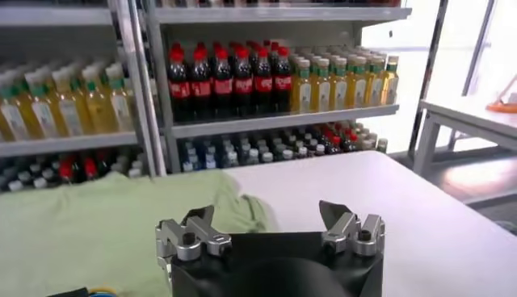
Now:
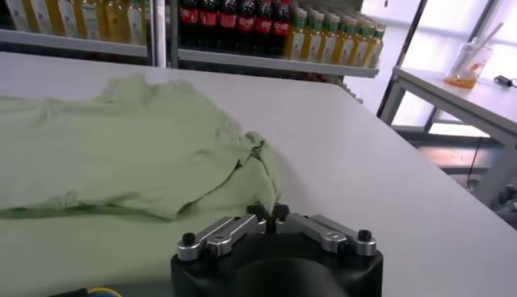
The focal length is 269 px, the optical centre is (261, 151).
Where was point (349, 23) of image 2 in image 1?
[357, 63]
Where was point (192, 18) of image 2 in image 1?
[184, 92]
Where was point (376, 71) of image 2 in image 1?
[397, 106]
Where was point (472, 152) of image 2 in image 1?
[508, 162]
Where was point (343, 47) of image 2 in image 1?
[356, 88]
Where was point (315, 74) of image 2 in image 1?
[329, 123]
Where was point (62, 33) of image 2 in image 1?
[40, 136]
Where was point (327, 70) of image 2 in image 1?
[342, 116]
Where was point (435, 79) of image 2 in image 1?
[475, 108]
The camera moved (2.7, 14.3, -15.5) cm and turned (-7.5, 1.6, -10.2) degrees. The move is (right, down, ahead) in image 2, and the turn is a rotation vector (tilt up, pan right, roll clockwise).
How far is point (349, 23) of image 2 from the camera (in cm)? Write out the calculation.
Match in image 1: (357, 63)
Lens distortion: small
With the camera's turn undone = (357, 63) rotated by (7.5, -1.6, 10.2) degrees = (371, 42)
Shift in x = 371 - 349 = 22 px
Pixels from centre = 371 - 261 = 110 px
Depth = (focal length × move right - pixels from centre × move ahead) / shift = (269 × 2.7 - 110 × (-15.5)) / 22 = (726.3 - (-1705)) / 22 = 2431.3 / 22 = 110.5 cm
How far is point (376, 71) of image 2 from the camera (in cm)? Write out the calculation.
Match in image 1: (397, 106)
Lens distortion: small
With the camera's turn undone = (397, 106) rotated by (7.5, -1.6, 10.2) degrees = (400, 95)
Shift in x = 400 - 376 = 24 px
Pixels from centre = 400 - 261 = 139 px
Depth = (focal length × move right - pixels from centre × move ahead) / shift = (269 × 2.7 - 139 × (-15.5)) / 24 = (726.3 - (-2154.5)) / 24 = 2880.8 / 24 = 120.0 cm
